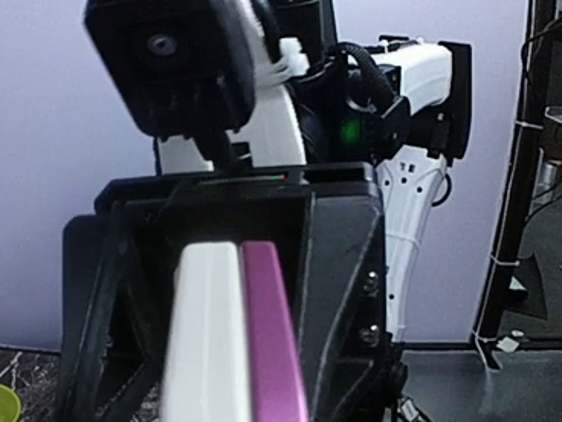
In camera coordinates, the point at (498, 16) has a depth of 25.0in.
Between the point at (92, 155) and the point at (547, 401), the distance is 28.4in.
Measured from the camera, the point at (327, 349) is 4.9in away.
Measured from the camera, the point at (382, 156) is 11.6in away.
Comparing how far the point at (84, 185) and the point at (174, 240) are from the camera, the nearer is the point at (174, 240).
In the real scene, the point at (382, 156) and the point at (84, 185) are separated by 19.9in, point to point.
